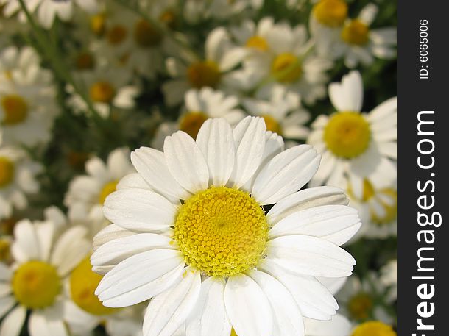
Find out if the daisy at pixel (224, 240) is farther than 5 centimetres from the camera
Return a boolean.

true

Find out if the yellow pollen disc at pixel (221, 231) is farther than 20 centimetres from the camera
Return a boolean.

false

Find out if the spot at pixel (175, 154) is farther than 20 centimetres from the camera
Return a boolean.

false

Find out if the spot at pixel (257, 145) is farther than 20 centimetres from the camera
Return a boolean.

false

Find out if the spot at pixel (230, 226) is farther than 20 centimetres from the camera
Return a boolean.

false

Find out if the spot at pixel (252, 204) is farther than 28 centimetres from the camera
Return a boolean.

false

